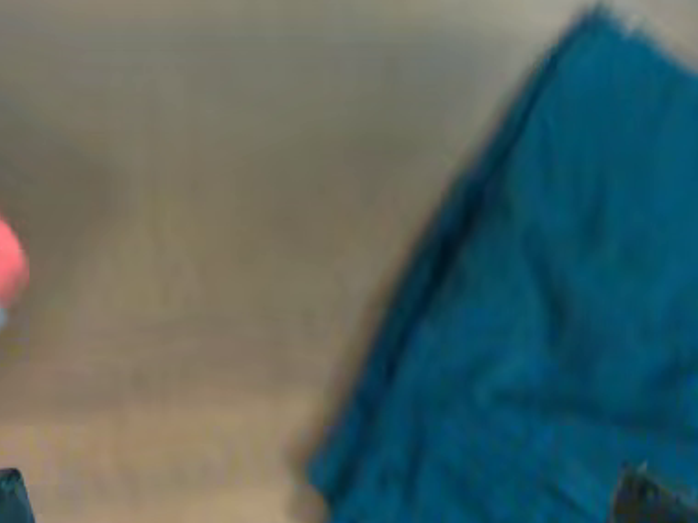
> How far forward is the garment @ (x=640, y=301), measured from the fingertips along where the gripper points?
approximately 11.8 in
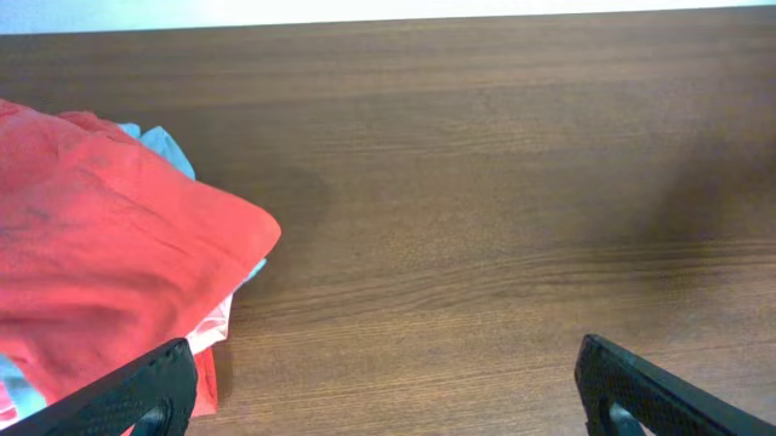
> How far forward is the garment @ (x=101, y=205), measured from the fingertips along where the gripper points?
approximately 6.6 in
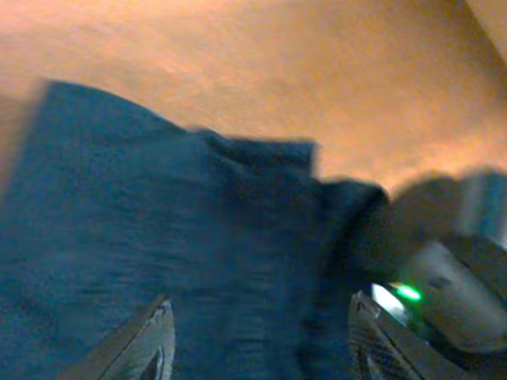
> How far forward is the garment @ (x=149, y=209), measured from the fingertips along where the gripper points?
approximately 7.0 in
